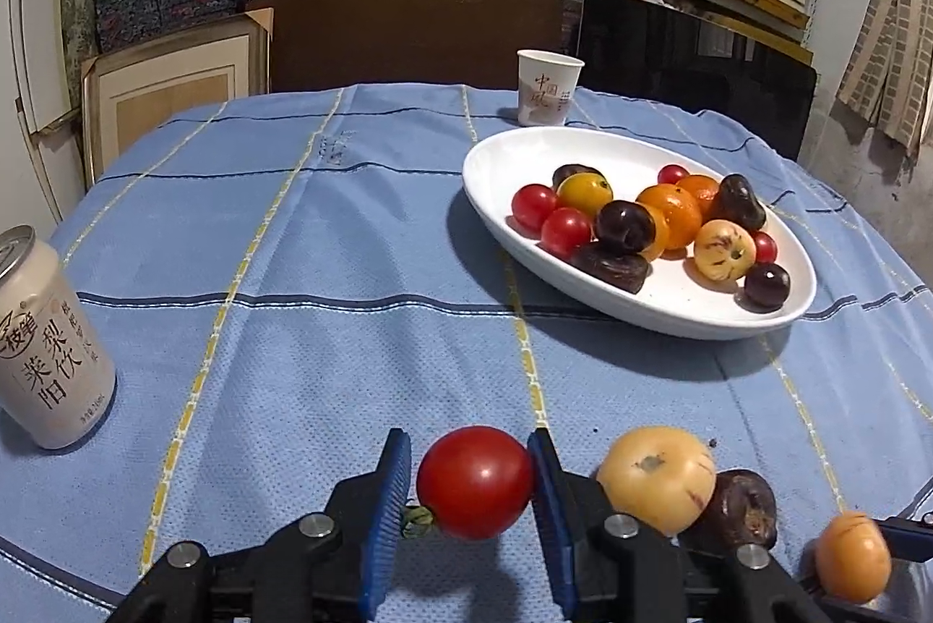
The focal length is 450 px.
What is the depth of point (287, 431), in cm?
16.7
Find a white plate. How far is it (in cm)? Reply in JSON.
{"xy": [708, 321], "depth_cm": 18.2}
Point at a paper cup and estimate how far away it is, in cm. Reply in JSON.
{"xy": [547, 76], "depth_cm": 39.7}
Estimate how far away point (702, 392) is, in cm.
20.0
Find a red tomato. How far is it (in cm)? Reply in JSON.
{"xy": [475, 477], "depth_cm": 10.2}
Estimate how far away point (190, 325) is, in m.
0.202
